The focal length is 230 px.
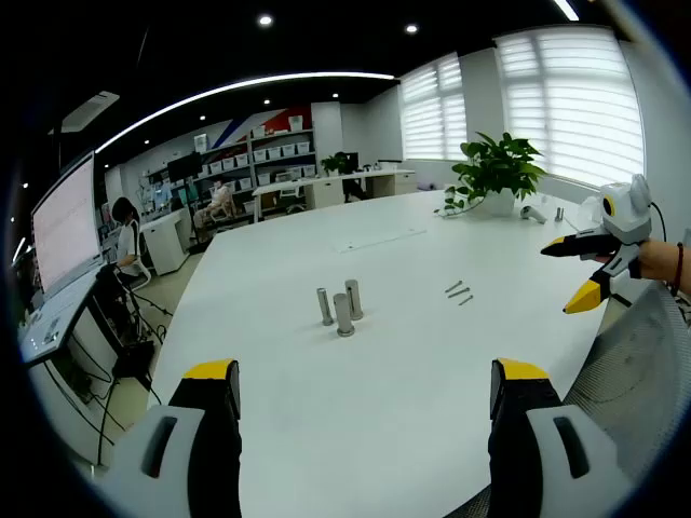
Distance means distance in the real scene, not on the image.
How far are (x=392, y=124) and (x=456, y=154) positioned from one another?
1977mm

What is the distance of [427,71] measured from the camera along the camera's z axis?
2769mm

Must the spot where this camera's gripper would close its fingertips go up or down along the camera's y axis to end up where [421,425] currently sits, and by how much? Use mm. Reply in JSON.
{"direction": "down", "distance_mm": 109}

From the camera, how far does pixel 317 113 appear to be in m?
4.615

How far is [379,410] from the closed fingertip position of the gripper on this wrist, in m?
0.139

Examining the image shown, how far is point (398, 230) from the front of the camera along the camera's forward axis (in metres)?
0.731

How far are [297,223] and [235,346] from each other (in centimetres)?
68.4

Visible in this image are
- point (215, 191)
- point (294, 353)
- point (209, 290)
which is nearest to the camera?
point (294, 353)

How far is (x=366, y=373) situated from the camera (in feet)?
0.848

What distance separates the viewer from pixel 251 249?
692mm

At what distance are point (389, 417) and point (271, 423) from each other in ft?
0.428

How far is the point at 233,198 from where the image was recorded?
4523 mm

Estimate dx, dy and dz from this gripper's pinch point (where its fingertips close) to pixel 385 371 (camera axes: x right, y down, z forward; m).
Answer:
(0.027, 0.076, 0.144)

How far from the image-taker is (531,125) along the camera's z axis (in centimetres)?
164.0

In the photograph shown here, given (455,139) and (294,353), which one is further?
(455,139)

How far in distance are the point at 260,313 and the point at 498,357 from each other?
394 mm

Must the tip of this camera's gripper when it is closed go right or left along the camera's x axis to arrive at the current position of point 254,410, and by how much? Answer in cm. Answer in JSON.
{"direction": "left", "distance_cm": 13.0}

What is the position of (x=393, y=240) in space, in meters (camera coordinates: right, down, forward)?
(0.093, -0.067, 0.654)

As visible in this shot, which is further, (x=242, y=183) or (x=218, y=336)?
(x=242, y=183)

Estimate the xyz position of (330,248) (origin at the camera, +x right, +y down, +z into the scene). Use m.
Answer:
(-0.085, -0.040, 0.633)

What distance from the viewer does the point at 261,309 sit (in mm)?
396

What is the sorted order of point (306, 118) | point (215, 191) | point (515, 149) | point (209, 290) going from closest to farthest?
1. point (209, 290)
2. point (515, 149)
3. point (215, 191)
4. point (306, 118)

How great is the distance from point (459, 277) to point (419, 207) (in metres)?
0.637

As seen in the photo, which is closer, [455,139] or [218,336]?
[218,336]

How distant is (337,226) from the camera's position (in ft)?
2.723

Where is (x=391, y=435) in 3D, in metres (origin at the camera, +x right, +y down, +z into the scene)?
(0.030, 0.173, 0.180)

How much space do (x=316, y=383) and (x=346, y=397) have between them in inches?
1.67
